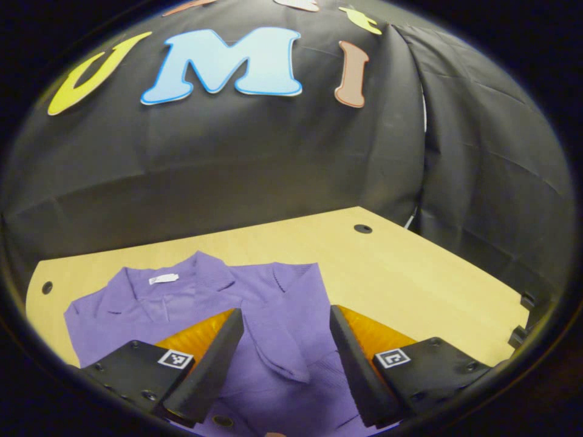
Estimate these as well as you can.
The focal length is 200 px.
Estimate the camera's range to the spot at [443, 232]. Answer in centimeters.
65.7 centimeters from the camera.
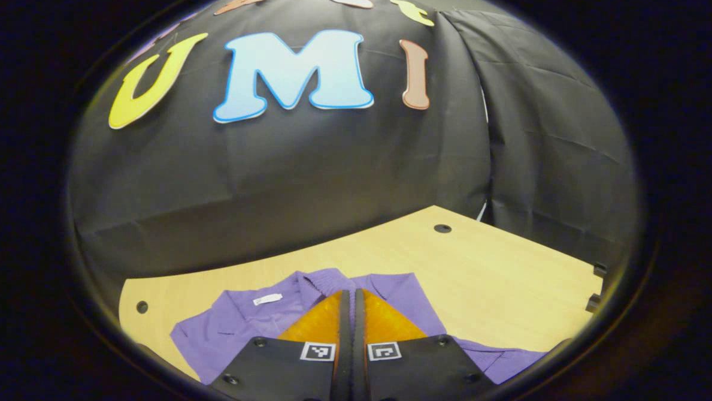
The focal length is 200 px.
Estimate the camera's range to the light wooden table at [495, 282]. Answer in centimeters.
27.8 centimeters from the camera.
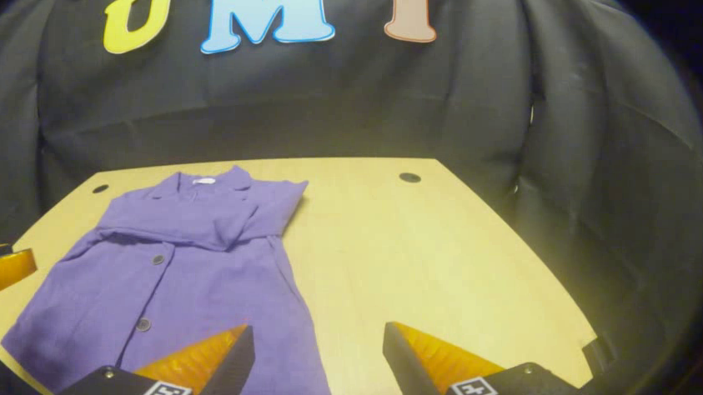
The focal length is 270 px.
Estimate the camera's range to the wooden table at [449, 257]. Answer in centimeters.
36.8 centimeters from the camera.
